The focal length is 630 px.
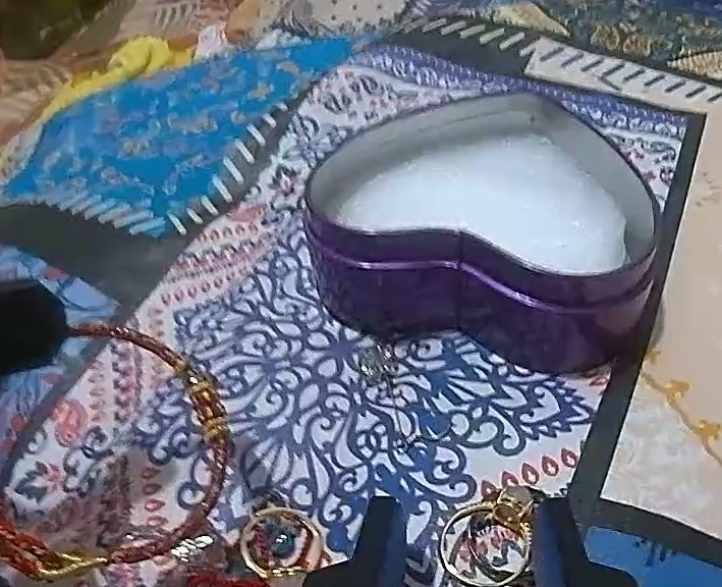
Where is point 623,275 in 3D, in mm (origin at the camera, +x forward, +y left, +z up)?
(144, -63, 5)

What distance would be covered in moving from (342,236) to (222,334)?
0.186 ft

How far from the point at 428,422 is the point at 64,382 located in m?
0.13

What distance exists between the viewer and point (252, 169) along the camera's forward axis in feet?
0.89

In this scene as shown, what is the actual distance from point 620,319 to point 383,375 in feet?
0.22

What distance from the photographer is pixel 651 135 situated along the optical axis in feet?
0.77

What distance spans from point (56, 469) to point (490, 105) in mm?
188

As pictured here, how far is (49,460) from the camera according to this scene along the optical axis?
0.18m

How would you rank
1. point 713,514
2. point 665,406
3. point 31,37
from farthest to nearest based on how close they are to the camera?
point 31,37 → point 665,406 → point 713,514

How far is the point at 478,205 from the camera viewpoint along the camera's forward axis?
0.18m

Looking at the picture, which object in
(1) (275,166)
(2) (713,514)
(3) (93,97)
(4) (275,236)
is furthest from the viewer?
(3) (93,97)

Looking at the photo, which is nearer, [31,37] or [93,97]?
[93,97]

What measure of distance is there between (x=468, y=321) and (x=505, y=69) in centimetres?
16.0

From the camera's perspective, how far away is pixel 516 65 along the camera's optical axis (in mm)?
279

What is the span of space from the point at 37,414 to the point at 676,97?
291 millimetres

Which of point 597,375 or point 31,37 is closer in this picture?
point 597,375

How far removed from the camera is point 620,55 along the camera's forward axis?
272mm

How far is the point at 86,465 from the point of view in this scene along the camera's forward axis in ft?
0.59

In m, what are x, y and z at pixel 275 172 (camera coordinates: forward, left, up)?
(0.268, 0.038, 0.052)

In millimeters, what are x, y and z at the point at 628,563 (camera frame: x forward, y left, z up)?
(115, -56, -56)

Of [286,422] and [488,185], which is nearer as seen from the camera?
[286,422]

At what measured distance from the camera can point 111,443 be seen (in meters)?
0.18

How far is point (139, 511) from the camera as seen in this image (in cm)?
15.5
